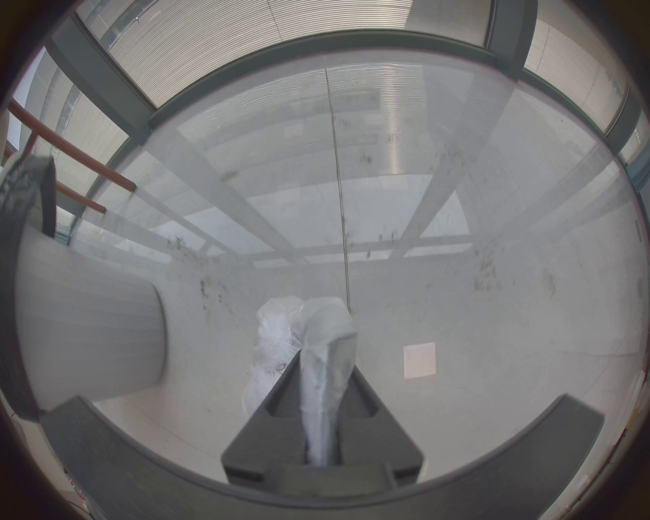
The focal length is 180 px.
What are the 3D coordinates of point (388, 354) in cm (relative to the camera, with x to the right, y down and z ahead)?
(6.1, 8.9, 14.8)

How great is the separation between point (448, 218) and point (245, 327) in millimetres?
256

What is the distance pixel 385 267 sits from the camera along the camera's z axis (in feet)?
0.55

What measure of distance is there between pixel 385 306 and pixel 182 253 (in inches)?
11.40

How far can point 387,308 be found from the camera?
0.514ft

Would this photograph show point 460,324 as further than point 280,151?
No

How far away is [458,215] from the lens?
6.65 inches

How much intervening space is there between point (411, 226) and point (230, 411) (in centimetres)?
29.8

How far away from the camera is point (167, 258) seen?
23.2 centimetres

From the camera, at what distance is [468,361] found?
5.25 inches

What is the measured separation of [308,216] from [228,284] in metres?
0.13

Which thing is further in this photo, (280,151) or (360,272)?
(280,151)

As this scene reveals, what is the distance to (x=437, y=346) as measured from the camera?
0.14 meters

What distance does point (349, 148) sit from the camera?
0.22 metres

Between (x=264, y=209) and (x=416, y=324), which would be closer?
(x=416, y=324)

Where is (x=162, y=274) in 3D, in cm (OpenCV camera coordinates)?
(-26.2, 2.3, 22.1)

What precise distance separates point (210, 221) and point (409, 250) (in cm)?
26.4

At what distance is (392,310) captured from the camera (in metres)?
0.16

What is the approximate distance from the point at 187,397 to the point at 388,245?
33.1 centimetres

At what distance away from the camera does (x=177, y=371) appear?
6.97 inches

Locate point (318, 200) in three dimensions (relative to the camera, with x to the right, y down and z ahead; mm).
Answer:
(-8, -71, 201)
